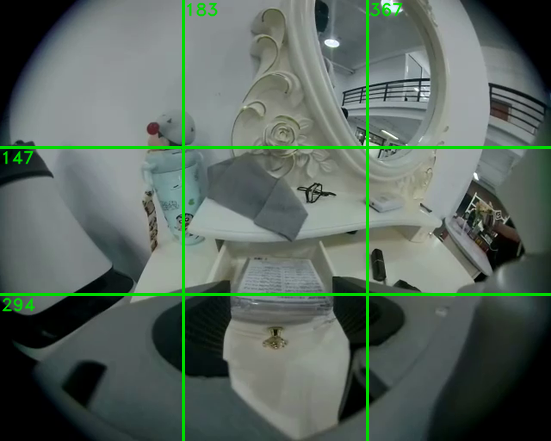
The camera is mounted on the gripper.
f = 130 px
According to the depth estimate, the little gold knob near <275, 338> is 9.8 cm from the camera.
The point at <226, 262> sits 16.3 cm from the camera.
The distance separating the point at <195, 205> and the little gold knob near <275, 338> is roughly 21.1 cm.
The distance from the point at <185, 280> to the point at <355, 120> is 628.9 cm.
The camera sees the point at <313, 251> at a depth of 20.0 cm.
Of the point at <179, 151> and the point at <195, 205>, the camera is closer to the point at <179, 151>.
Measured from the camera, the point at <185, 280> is 16.7 cm away.
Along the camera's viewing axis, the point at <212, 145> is 19.5 cm out.
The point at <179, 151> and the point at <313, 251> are 24.4 cm apart.
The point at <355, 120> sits 394.8 cm from the camera.
